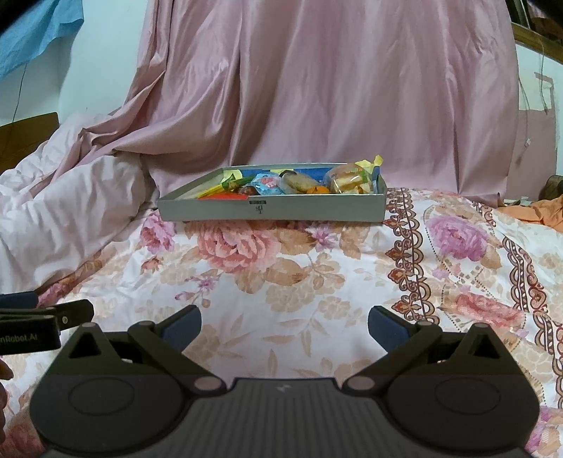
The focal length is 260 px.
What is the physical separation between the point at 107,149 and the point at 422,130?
734 mm

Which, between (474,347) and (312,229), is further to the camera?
(312,229)

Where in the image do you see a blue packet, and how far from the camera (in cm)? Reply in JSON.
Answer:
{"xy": [267, 185], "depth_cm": 35.8}

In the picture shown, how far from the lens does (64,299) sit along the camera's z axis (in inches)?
12.17

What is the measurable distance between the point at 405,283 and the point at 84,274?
513mm

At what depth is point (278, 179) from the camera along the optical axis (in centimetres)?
36.4

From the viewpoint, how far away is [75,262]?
13.56 inches

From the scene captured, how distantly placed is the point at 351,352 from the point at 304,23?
0.756 metres

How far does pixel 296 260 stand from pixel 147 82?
0.584 meters

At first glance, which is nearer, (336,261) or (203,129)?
(336,261)

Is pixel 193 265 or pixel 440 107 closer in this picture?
pixel 193 265

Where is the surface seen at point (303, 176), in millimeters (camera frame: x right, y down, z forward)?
(26, -98, 368)

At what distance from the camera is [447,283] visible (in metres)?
0.273

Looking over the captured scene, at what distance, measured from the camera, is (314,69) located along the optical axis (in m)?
0.555

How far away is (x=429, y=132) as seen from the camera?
0.546 meters

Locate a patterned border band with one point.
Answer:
(404, 254)

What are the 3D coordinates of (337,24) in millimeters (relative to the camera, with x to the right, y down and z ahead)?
(128, -536, 457)

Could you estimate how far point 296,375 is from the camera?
0.686 feet

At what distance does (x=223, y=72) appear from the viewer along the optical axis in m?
0.521
